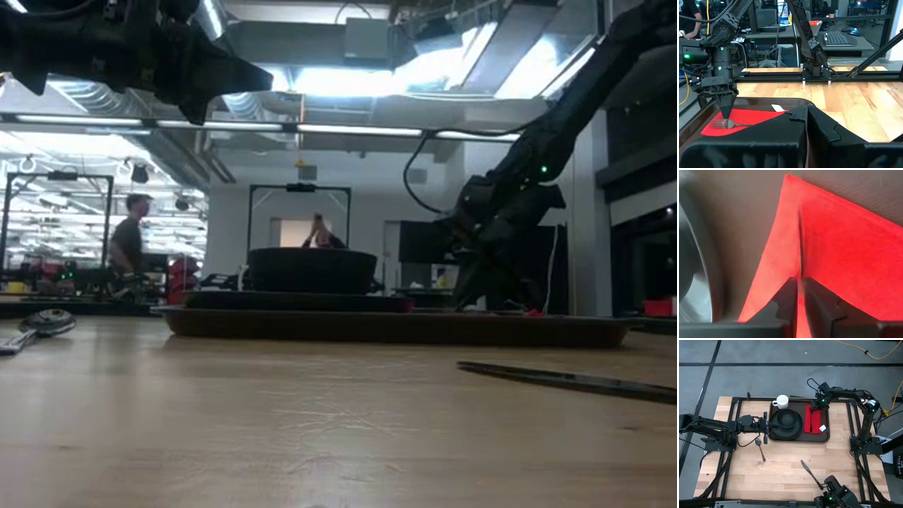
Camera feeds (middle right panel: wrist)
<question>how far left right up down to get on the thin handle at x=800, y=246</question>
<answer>left by 0 cm / up by 2 cm</answer>
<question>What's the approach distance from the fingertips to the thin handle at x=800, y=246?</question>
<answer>2 cm</answer>
